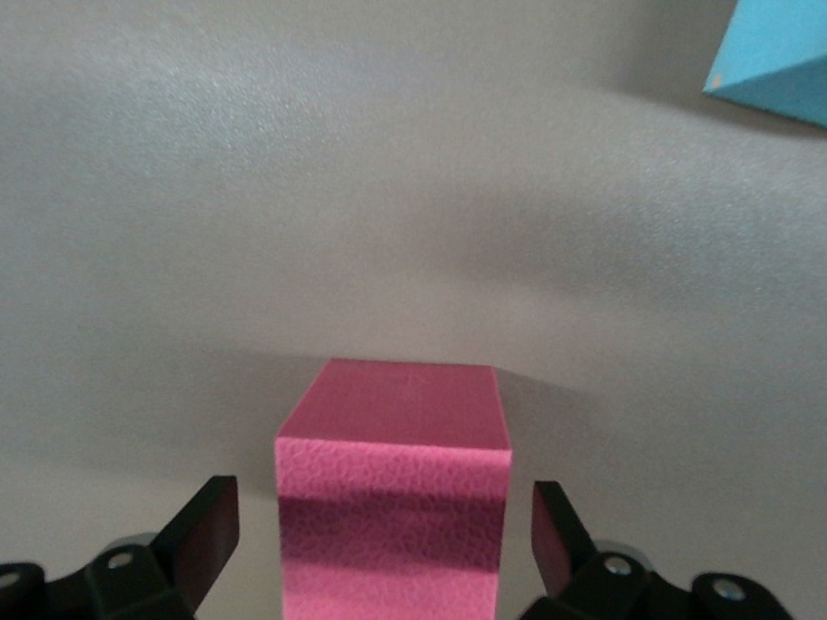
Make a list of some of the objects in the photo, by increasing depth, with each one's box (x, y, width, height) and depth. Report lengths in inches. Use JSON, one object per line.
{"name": "blue block", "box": [704, 0, 123, 127], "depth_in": 4.8}
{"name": "pink foam block", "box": [275, 360, 237, 260], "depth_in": 4.9}

